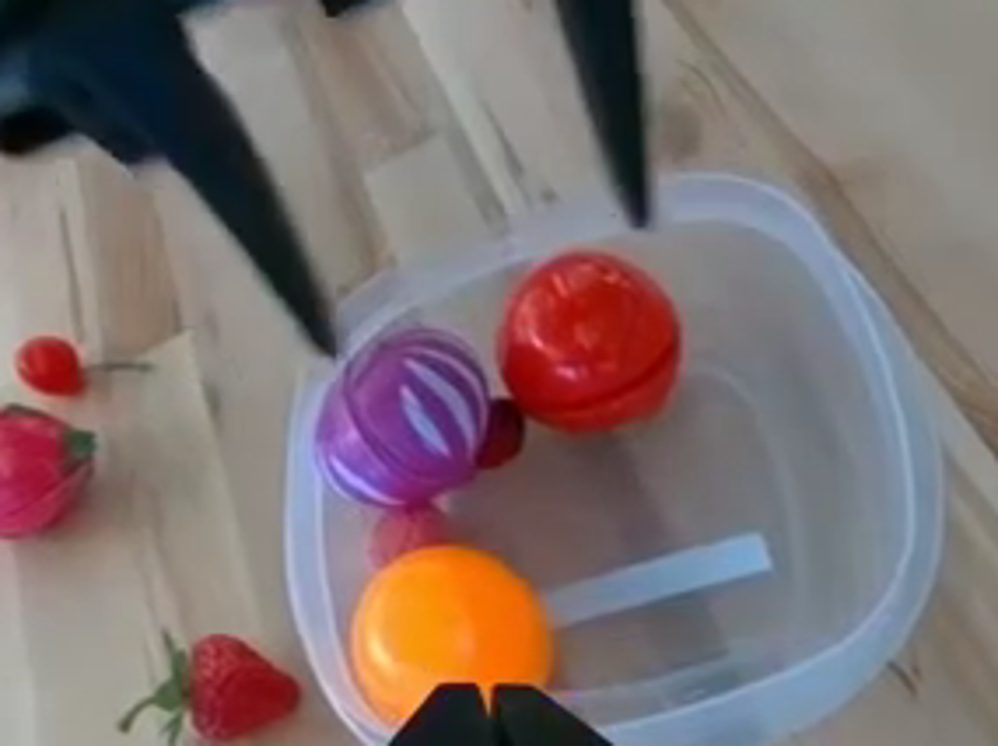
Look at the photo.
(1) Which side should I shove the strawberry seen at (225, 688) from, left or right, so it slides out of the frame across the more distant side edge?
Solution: left
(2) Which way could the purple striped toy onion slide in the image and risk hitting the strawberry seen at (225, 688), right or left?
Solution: left
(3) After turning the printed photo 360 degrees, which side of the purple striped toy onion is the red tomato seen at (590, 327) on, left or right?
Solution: right
